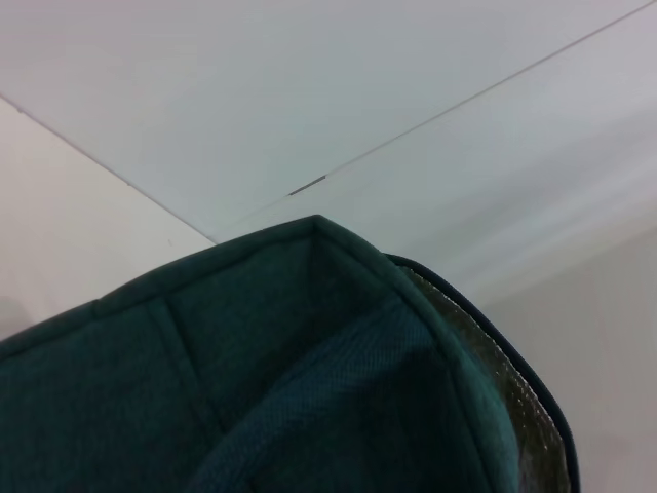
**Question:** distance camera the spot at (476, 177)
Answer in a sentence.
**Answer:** Measured from the camera, the spot at (476, 177) is 0.834 m away.

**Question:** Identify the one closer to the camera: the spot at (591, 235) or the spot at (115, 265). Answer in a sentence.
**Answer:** Of the spot at (115, 265) and the spot at (591, 235), the one nearer the lens is the spot at (115, 265).

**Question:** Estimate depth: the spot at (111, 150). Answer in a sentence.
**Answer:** The picture puts the spot at (111, 150) at a depth of 0.485 m.

